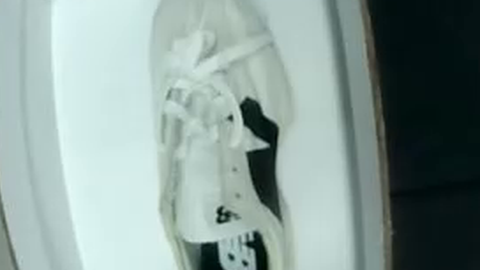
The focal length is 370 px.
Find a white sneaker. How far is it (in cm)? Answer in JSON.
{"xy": [225, 108], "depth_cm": 24.3}
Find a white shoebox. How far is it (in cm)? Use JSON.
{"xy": [76, 6], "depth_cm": 31.7}
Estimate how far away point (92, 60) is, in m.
0.323
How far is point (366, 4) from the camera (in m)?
0.208
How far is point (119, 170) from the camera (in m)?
0.335
